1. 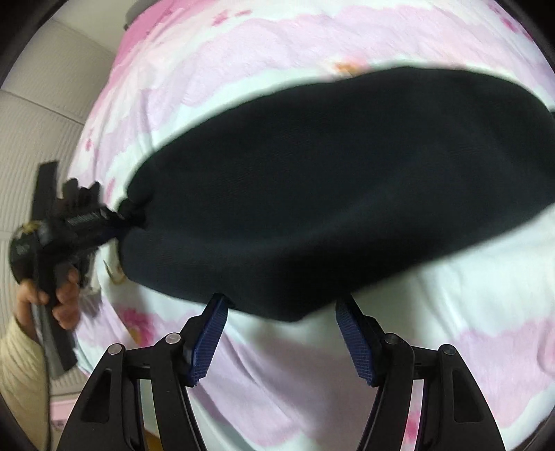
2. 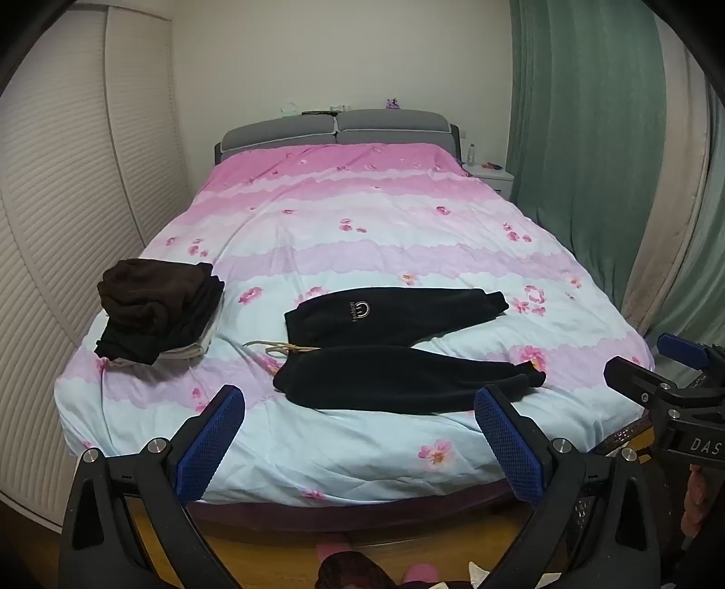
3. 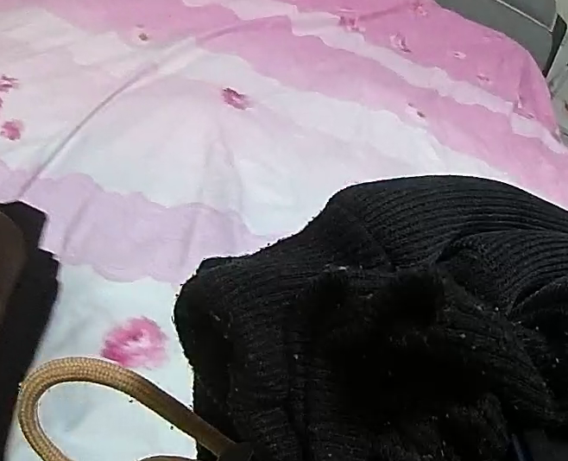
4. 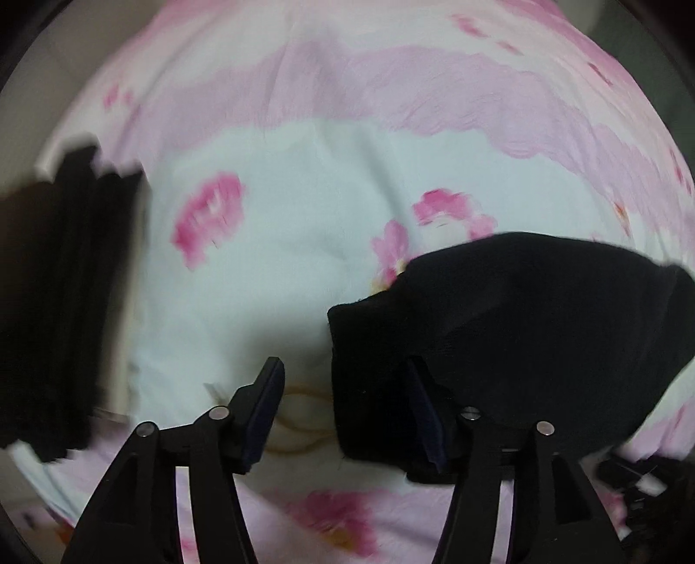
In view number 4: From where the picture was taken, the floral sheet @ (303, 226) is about 16.8 cm away.
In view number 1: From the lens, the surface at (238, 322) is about 17.4 cm away.
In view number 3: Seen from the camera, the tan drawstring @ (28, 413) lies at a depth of 13.2 cm.
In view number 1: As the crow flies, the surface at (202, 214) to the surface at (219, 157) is 4.8 cm.
